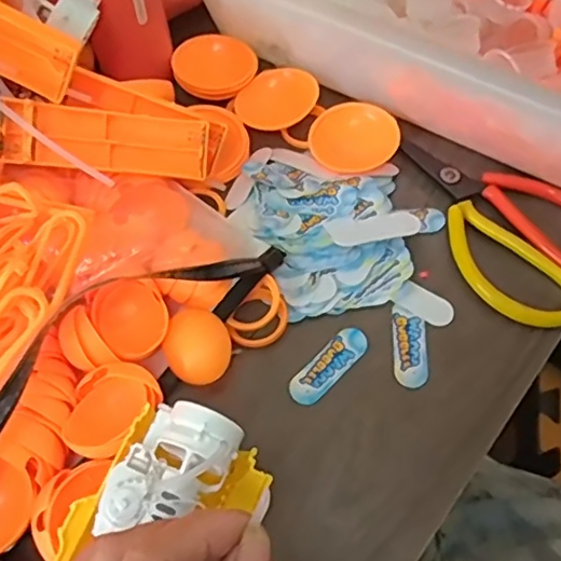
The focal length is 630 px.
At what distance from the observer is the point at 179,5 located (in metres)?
0.44

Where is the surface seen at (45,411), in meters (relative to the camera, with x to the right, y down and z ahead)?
(-0.111, 0.062, 0.298)

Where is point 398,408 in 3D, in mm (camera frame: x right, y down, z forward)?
(61, 66, 326)

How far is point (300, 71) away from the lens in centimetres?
41.2

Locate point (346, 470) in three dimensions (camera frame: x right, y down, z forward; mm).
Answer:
(33, 93, 310)

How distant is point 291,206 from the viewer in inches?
14.67

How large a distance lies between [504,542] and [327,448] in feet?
0.51

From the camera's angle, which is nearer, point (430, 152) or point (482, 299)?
point (482, 299)

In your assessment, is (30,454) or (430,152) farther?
(430,152)

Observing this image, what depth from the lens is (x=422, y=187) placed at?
39.7 cm

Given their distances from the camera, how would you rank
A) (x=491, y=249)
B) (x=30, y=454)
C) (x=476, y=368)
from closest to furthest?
(x=30, y=454)
(x=476, y=368)
(x=491, y=249)

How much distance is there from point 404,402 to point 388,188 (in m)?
0.14

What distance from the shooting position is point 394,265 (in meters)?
0.36

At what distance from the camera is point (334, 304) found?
1.152 ft

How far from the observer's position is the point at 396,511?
0.30 meters

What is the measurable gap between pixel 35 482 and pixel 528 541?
0.29 m

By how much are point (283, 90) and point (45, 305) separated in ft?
0.71

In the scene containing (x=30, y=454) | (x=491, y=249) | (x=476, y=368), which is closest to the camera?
(x=30, y=454)

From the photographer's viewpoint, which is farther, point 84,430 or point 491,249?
point 491,249

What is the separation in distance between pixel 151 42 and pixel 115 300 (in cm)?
17.3

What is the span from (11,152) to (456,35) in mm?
264

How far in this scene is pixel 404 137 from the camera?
402 millimetres

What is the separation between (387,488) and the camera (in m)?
0.30
